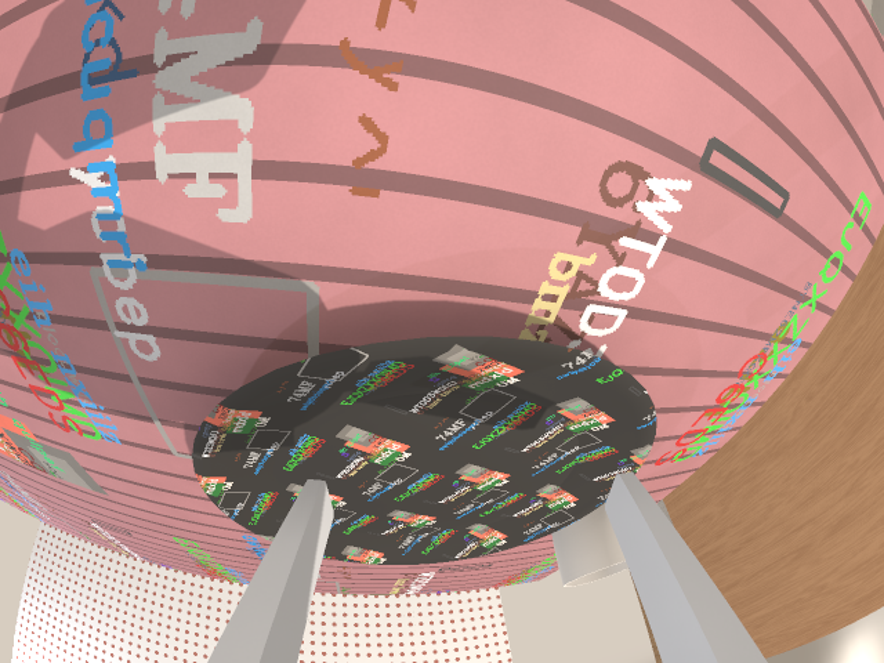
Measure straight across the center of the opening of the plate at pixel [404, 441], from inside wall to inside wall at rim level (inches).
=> 8 inches
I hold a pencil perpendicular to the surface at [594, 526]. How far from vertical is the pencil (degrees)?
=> 87°
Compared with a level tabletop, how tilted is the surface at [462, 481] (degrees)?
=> 0°
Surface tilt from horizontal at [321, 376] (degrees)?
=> 22°
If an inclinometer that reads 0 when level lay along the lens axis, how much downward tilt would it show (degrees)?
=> 49°
